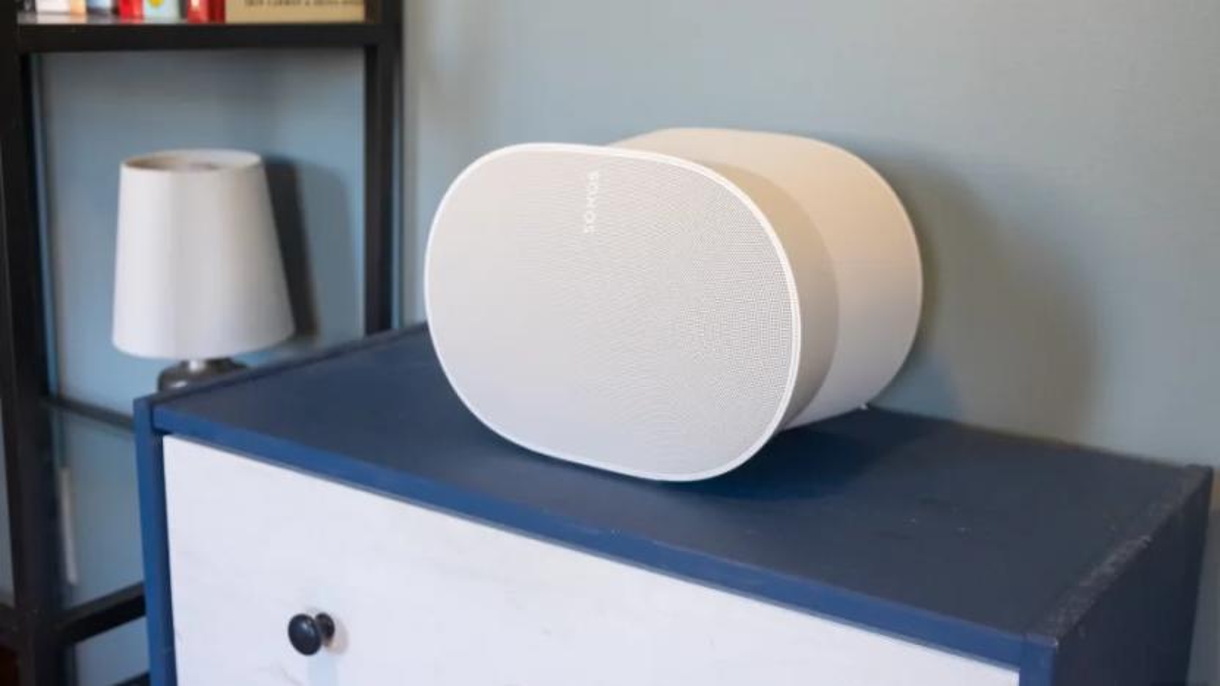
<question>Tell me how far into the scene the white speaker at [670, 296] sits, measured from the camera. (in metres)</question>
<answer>1.21</answer>
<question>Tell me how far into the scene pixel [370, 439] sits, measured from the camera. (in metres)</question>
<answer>1.31</answer>
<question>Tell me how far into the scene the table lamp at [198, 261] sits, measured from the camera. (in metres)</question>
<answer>1.62</answer>
